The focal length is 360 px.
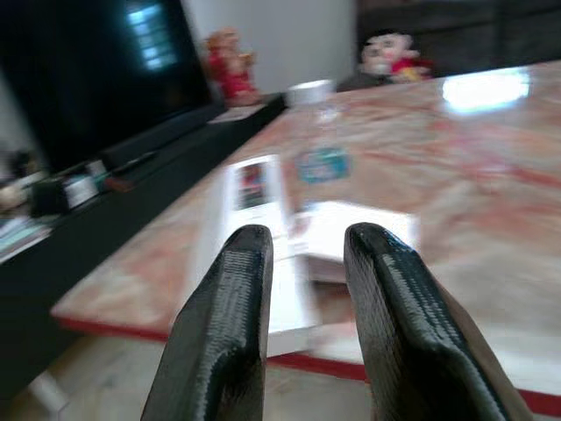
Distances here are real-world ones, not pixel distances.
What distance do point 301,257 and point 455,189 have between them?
0.694ft

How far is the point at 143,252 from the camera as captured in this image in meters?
0.411

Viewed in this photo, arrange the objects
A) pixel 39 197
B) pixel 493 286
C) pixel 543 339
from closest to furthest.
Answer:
1. pixel 543 339
2. pixel 493 286
3. pixel 39 197

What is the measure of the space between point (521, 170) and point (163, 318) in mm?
396

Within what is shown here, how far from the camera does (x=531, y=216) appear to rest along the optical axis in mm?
315

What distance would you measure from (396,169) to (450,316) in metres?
0.420

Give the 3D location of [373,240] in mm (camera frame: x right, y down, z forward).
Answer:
(20, 7, 81)

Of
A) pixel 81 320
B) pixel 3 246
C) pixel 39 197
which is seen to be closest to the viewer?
pixel 81 320

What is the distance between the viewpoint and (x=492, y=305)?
0.777 feet

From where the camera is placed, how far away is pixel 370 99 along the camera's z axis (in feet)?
2.780

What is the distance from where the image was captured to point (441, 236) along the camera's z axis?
316 mm

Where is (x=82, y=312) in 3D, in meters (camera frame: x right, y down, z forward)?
(-0.190, 0.097, 0.332)

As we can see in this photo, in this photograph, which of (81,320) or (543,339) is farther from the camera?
(81,320)

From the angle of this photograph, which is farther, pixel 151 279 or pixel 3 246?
pixel 3 246

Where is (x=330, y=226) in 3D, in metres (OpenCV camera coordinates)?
(0.039, 0.015, 0.309)

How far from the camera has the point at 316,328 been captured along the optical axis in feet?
0.817

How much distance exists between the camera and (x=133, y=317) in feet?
1.010

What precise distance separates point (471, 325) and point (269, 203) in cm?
30.7

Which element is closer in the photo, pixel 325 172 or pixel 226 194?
pixel 325 172

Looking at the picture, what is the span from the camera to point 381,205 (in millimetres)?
385

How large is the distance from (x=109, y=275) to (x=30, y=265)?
0.700 metres

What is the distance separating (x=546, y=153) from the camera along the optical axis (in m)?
0.414

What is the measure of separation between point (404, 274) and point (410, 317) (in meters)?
0.010
